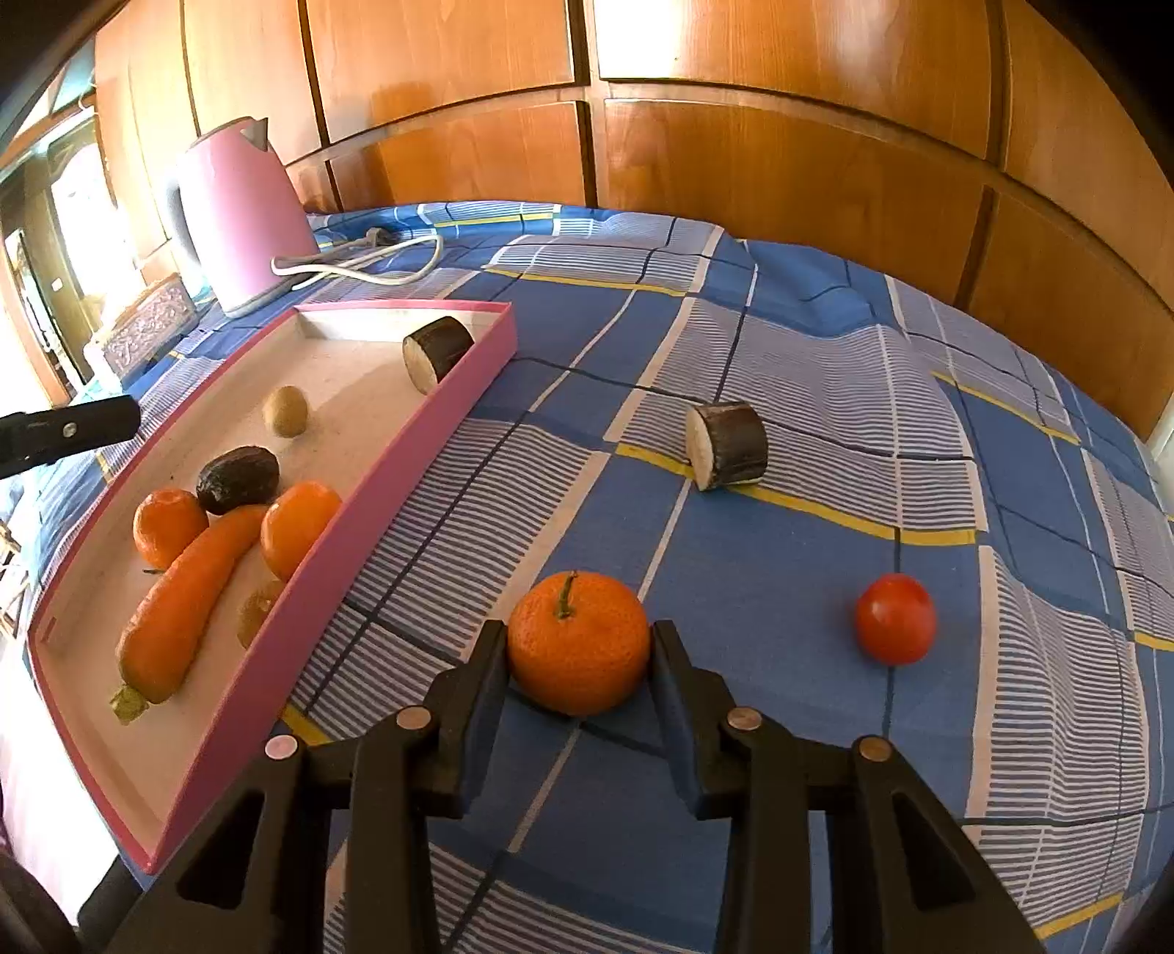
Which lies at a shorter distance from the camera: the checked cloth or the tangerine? The tangerine.
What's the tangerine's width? 3.5cm.
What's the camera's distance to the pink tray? 14.3cm.
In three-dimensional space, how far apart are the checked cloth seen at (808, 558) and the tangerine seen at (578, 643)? 9.6cm.
